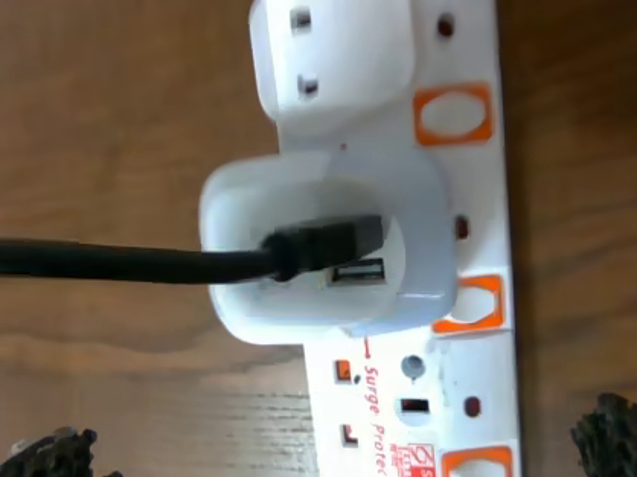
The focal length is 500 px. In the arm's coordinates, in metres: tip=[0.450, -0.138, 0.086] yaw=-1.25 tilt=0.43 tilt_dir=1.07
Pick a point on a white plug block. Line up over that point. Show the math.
White plug block: at (331, 44)
Spot straight below the gripper: (381, 359)
Offset right in the image ≈ -0.013 m
Offset up in the image ≈ 0.094 m
Image right, in the arm's axes = (cos(yaw), sin(yaw)) = (cos(-1.25), sin(-1.25)) = (0.315, -0.949)
Image up, in the arm's axes = (-sin(yaw), cos(yaw)) = (0.949, 0.315)
Move = offset right × image right + offset up × image up = -0.013 × (0.315, -0.949) + 0.094 × (0.949, 0.315) = (0.085, 0.042) m
Target = tip + move = (0.450, -0.138) + (0.085, 0.042) = (0.535, -0.096) m
Length of the move = √(0.085² + 0.042²) = 0.095 m
Already lined up (within 0.02 m)? 0.095 ≥ 0.02, so no
